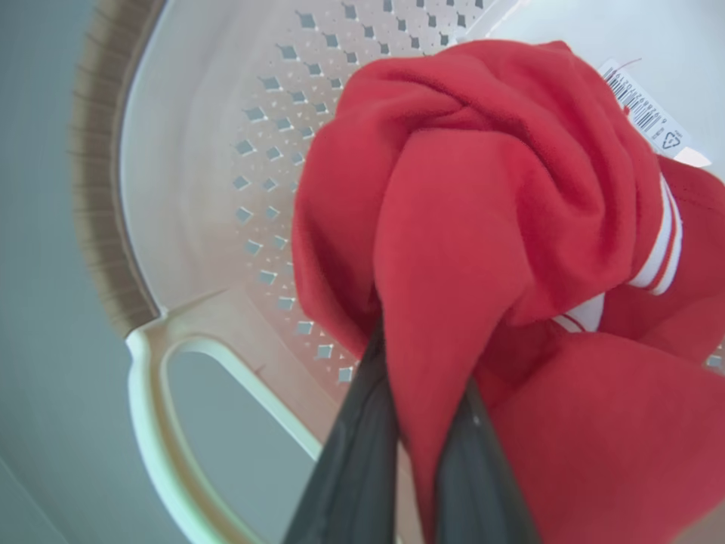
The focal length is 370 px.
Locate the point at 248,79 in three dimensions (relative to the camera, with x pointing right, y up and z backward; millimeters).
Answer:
(-45, 77, -155)

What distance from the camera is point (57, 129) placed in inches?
12.17

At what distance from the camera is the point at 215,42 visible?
0.438 feet

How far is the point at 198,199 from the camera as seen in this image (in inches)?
6.49

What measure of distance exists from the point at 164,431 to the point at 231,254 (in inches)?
3.23

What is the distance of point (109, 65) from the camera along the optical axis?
117 millimetres

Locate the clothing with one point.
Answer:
[502,188]

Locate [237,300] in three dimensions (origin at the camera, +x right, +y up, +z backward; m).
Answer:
(-0.054, -0.012, -0.168)

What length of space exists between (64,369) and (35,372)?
3.9 centimetres

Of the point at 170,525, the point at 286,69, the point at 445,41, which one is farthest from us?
the point at 170,525

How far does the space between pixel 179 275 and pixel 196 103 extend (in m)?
0.07

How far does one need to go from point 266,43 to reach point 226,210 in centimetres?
7.1

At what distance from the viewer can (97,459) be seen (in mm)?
386

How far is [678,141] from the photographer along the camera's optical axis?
0.18m

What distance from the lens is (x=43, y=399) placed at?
386mm

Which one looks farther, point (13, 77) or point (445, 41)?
point (13, 77)

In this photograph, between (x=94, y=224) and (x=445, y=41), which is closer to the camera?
(x=94, y=224)

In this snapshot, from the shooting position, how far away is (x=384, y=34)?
0.19 m
